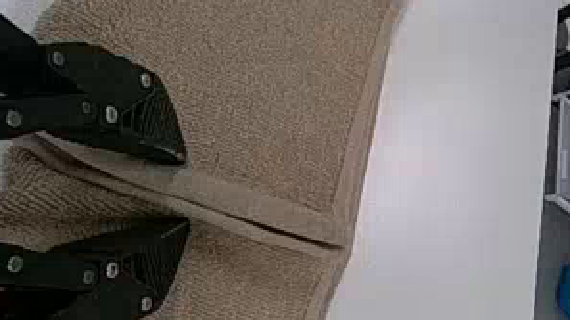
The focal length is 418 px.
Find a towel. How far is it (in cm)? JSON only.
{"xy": [271, 85], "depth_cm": 23.6}
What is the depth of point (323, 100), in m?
0.250
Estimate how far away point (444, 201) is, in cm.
30.1
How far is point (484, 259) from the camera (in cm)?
30.8
